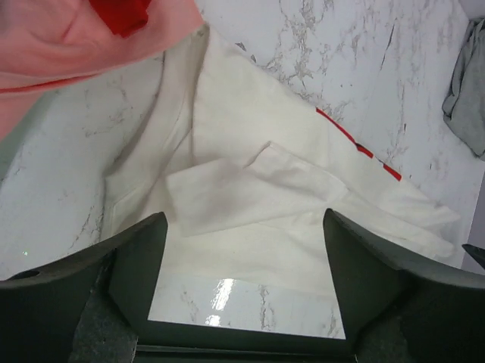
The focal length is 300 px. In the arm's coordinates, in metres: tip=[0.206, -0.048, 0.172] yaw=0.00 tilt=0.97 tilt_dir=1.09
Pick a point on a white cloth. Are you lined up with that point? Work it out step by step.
White cloth: at (243, 206)
Spot straight below the gripper: (148, 194)
Offset right in the image ≈ 0.090 m
Offset up in the image ≈ -0.015 m
Image right, in the arm's axes = (cos(yaw), sin(yaw)) = (cos(0.00), sin(0.00)) = (1.000, 0.000)
Image up, in the arm's axes = (-sin(yaw), cos(yaw)) = (0.000, 1.000)
Move = offset right * image right + offset up * image up = 0.090 * (1.000, 0.000) + (-0.015) * (0.000, 1.000) = (0.090, -0.015) m
Target = tip + move = (0.206, -0.048) + (0.090, -0.015) = (0.296, -0.063) m
Length of the move = sqrt(0.090^2 + (-0.015)^2) = 0.091 m
Lined up (within 0.02 m)? 0.091 >= 0.02, so no
